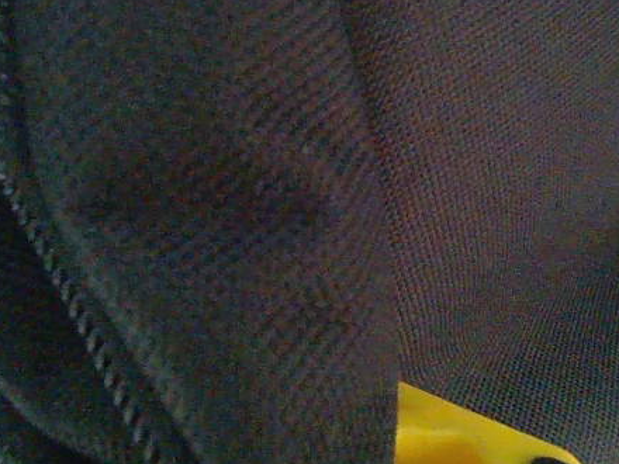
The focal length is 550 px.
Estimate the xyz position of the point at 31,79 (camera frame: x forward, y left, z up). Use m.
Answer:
(0.053, 0.027, 0.015)

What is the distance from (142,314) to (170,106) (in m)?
0.021

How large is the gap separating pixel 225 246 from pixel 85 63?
0.075 feet

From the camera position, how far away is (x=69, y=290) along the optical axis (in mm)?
55

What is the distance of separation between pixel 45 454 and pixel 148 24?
4.5 centimetres

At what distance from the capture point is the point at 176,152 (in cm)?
5.8

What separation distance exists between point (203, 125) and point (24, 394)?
0.032 meters

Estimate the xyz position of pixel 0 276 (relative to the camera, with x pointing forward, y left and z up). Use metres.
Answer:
(0.056, 0.030, -0.004)

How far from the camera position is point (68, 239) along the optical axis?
0.055 meters

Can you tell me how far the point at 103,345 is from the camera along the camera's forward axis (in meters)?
0.055

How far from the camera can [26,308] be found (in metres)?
0.056

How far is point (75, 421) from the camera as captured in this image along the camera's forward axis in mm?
56

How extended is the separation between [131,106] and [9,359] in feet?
0.091

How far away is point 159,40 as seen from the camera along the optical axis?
0.187ft

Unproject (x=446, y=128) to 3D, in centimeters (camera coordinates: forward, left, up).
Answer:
(10.7, -2.7, 2.0)

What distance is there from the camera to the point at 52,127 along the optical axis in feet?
0.176

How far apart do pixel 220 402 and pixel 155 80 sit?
0.108 ft

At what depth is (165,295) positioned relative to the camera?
55mm
